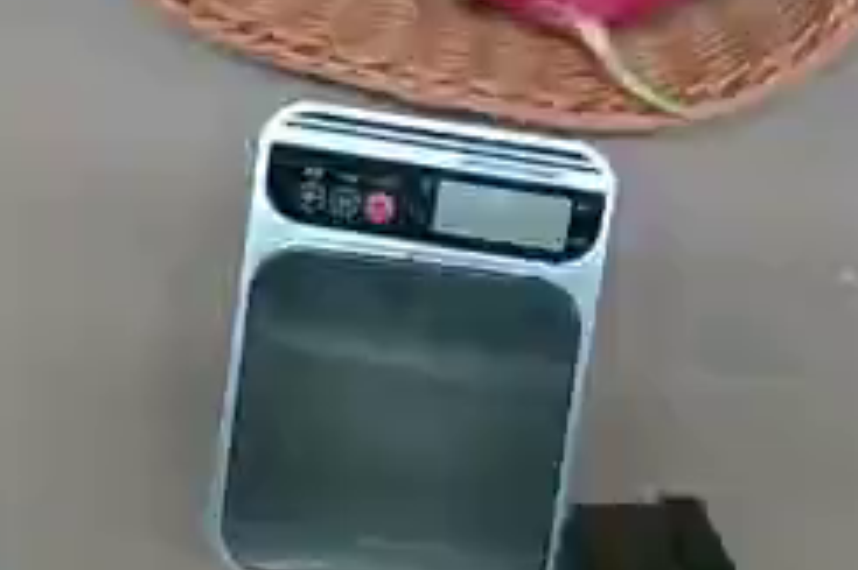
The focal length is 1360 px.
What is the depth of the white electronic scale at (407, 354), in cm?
56.2
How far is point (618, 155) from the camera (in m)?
0.573
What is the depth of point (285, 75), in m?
0.576
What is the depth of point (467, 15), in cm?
54.2
